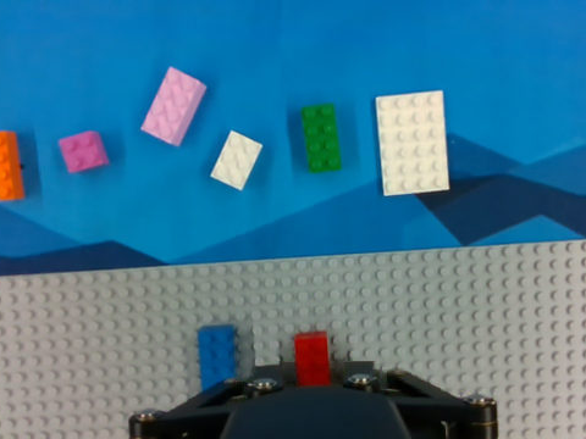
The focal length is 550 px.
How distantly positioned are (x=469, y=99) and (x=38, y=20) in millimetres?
209

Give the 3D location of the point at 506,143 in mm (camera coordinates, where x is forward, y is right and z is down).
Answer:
(268, 105, -38)

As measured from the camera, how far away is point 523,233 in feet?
0.895

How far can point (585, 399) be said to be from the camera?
27.9 centimetres

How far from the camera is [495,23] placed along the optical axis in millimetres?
263

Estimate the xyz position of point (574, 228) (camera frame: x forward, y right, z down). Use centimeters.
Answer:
(27.2, 14.1, 0.5)

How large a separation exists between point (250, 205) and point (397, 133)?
0.080 m

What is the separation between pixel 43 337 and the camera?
0.285m

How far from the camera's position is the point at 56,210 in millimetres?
278

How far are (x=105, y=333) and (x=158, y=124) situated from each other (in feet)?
0.358

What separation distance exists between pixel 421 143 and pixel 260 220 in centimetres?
8.8

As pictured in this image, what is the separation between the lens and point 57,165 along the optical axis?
10.86 inches

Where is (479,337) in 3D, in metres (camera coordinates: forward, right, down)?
(0.279, 0.095, 0.060)

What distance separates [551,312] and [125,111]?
9.26 inches

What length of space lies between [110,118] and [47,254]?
0.075 meters

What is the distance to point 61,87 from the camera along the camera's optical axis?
27.2 cm

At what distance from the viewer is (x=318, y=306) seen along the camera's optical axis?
278 mm

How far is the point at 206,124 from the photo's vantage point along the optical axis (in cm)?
27.2
